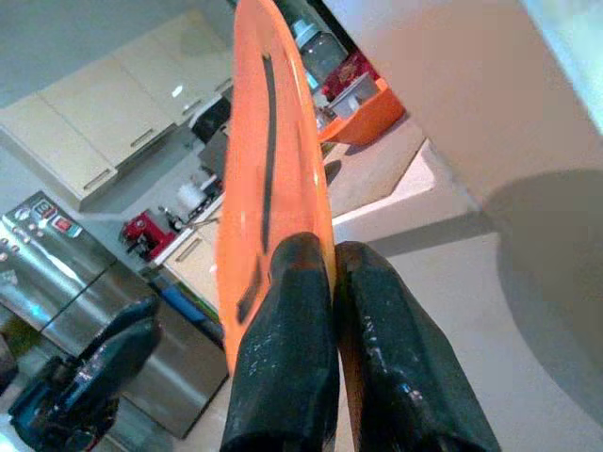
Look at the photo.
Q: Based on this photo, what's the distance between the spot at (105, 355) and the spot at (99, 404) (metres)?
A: It's about 0.031 metres.
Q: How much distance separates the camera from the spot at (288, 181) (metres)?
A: That's 0.145 metres.
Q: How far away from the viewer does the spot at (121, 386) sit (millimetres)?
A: It's about 250 millimetres away.
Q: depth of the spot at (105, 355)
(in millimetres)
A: I'd estimate 245 millimetres.
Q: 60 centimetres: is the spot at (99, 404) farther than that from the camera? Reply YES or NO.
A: NO
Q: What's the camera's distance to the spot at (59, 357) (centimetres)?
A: It's about 27.8 centimetres away.
